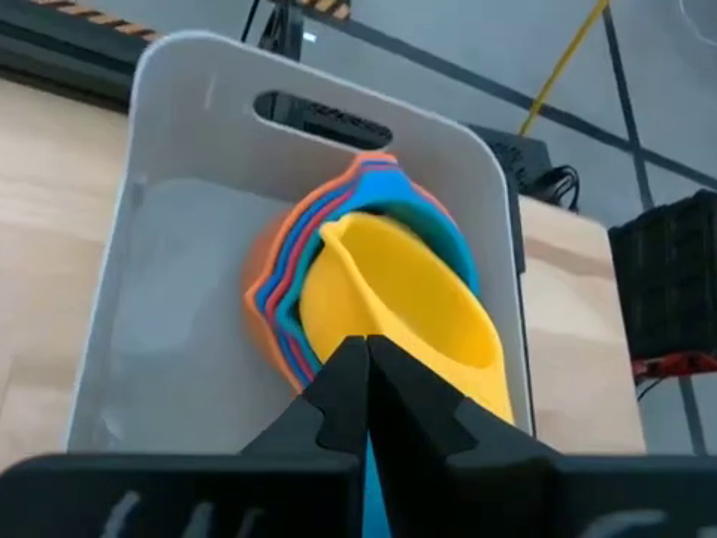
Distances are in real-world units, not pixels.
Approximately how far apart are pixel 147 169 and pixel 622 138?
7.378 feet

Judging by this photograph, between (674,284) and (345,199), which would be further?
(674,284)

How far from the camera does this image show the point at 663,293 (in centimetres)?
134.8

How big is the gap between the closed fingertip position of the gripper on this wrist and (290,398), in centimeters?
10.6

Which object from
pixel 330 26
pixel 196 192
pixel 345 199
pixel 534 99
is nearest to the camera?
pixel 345 199

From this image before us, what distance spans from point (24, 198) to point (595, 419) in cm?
31.4

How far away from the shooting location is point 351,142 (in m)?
0.208

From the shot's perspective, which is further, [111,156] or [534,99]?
[534,99]

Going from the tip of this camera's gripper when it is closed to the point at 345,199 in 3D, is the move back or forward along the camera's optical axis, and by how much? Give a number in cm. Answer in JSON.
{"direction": "forward", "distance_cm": 5.9}

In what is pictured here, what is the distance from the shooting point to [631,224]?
5.232ft

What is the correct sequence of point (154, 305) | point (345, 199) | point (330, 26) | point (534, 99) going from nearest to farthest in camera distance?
1. point (345, 199)
2. point (154, 305)
3. point (330, 26)
4. point (534, 99)

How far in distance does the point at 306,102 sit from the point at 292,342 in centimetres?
10.0

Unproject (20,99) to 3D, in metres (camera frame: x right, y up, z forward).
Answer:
(-0.143, 0.072, 0.190)

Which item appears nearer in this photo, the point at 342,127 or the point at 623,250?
the point at 342,127

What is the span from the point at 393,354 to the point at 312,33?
1519 mm

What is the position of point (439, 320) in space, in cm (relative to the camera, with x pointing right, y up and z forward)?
(2.8, -1.8, 17.3)

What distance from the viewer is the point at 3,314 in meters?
0.165

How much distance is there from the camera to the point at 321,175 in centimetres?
21.4

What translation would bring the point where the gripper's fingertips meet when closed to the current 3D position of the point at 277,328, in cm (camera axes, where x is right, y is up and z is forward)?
(-2.8, -0.1, 4.9)

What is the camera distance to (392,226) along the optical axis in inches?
6.84

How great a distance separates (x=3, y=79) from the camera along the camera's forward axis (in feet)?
0.621

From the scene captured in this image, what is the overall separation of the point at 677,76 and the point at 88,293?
3011 millimetres

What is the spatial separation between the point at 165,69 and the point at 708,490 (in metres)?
0.165

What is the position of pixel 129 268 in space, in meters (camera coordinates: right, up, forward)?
(-0.094, 0.000, 0.190)

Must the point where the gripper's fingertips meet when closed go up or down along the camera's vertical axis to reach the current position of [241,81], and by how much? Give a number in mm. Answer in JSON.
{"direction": "up", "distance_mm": 85}

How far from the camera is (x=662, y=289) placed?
1361 millimetres

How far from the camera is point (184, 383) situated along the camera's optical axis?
188 millimetres
